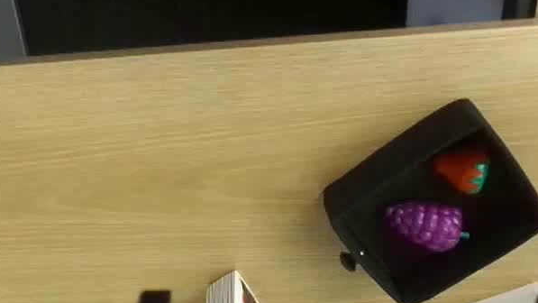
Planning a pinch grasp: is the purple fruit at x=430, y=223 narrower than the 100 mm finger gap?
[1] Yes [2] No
1
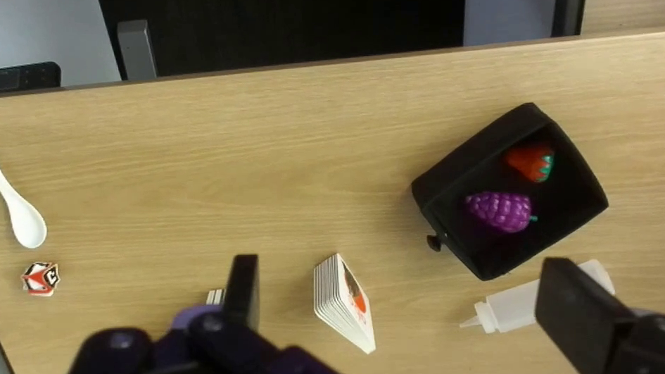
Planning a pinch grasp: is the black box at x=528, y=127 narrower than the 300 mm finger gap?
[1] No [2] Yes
2
